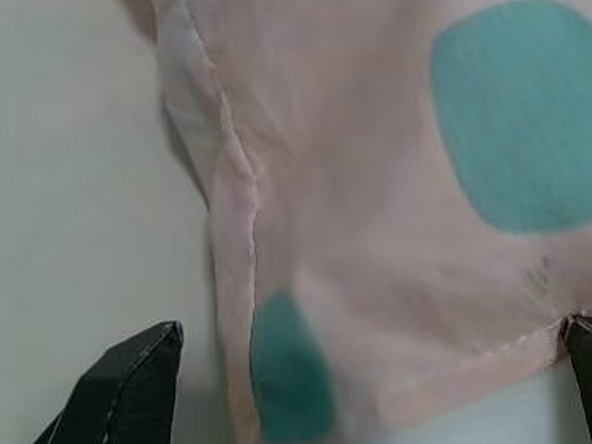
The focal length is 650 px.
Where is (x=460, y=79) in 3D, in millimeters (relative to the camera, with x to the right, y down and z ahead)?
(28, -24, 109)

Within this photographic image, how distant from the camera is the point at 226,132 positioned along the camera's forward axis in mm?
153

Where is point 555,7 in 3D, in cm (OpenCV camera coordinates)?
(4.4, -3.7, 11.1)

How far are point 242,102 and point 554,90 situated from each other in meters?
0.072

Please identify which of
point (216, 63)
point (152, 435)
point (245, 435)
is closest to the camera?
point (152, 435)

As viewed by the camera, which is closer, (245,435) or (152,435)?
(152,435)

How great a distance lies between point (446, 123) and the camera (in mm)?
107

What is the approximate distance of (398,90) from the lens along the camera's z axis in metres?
0.114

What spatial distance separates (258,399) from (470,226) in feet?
0.158

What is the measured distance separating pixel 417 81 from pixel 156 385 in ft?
0.214

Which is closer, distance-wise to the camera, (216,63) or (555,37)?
(555,37)

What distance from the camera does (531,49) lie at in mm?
110

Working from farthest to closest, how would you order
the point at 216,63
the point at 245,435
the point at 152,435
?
the point at 216,63 > the point at 245,435 > the point at 152,435

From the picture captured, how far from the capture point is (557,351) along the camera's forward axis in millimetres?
100

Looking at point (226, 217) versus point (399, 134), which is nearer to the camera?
point (399, 134)

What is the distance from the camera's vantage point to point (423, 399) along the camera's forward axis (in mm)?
95

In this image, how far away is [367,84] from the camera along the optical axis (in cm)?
12.2

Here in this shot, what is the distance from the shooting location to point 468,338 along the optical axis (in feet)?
0.323

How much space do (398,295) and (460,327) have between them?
0.035 feet

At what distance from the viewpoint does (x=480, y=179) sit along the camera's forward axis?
0.348ft

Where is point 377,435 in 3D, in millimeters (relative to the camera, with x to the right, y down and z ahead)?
(12, 31, 94)

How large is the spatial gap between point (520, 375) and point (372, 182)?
39 millimetres

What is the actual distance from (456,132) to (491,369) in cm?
3.8
